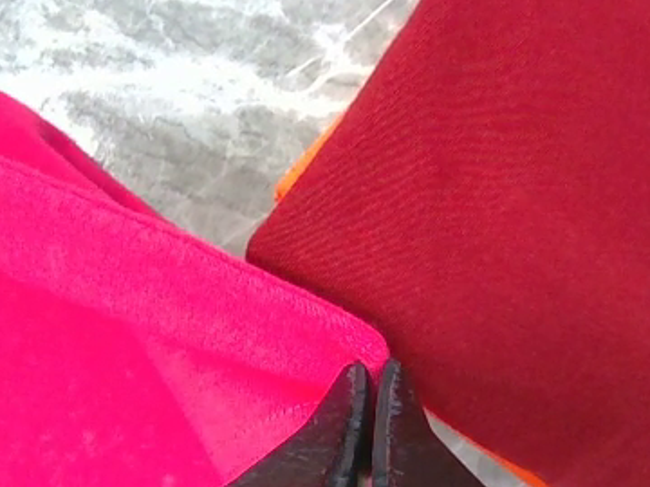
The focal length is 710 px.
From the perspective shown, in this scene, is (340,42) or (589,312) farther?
(340,42)

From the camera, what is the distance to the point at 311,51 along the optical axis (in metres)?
0.238

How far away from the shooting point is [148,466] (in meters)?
0.211

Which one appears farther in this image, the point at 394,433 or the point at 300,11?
the point at 300,11

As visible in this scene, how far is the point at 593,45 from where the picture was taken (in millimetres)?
162

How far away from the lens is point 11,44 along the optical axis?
0.227 metres

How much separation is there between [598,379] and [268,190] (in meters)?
0.126

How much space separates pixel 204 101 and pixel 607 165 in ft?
0.426

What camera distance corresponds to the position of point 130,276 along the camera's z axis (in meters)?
0.166

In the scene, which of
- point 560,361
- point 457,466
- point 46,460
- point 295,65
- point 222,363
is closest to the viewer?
point 457,466

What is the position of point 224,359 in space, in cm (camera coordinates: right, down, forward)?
(-2.4, 2.8, 17.2)

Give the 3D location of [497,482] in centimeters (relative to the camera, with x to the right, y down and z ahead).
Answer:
(6.0, 8.4, 23.9)

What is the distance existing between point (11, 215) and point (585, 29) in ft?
0.457

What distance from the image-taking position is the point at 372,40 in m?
0.240

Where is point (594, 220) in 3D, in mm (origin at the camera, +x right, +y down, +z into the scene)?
(59, -5, 152)

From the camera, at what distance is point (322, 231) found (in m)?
0.150

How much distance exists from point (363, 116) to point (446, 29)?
27 mm

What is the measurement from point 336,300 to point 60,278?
0.233ft

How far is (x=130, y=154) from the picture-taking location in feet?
0.753

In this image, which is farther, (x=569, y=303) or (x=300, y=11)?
(x=300, y=11)

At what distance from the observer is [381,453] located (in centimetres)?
9.4

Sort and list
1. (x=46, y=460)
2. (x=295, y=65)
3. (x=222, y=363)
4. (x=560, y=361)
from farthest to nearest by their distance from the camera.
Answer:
(x=295, y=65), (x=46, y=460), (x=222, y=363), (x=560, y=361)

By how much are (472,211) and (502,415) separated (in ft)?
0.148
